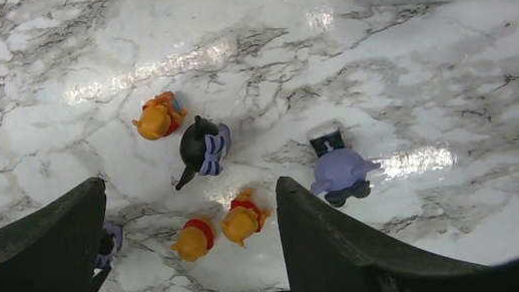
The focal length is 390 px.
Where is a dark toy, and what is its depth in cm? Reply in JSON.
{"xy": [205, 142], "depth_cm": 27.2}
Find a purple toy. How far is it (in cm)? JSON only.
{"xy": [112, 232], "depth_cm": 34.9}
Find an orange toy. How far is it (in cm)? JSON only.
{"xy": [163, 114], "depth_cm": 29.2}
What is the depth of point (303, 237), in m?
0.104
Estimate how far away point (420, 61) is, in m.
0.278
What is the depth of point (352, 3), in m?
0.284
